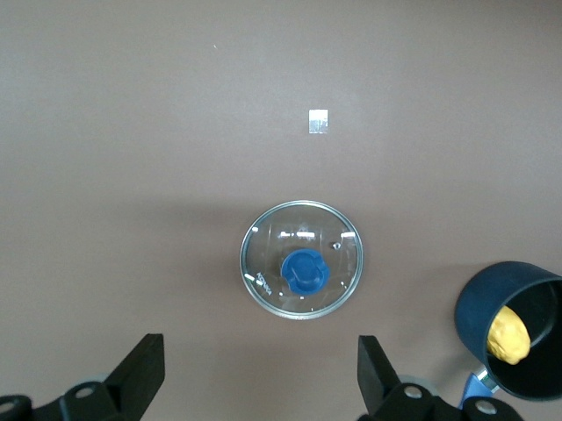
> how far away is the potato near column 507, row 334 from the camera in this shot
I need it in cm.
Somewhere near 45.5cm.
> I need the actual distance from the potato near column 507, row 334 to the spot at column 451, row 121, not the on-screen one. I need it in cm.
That's roughly 29.7cm.
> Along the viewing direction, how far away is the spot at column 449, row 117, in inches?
The spot at column 449, row 117 sits about 17.6in away.
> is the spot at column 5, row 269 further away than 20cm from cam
Yes.
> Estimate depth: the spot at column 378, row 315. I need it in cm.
It's about 49.5cm away.
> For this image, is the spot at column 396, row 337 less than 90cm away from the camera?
Yes.
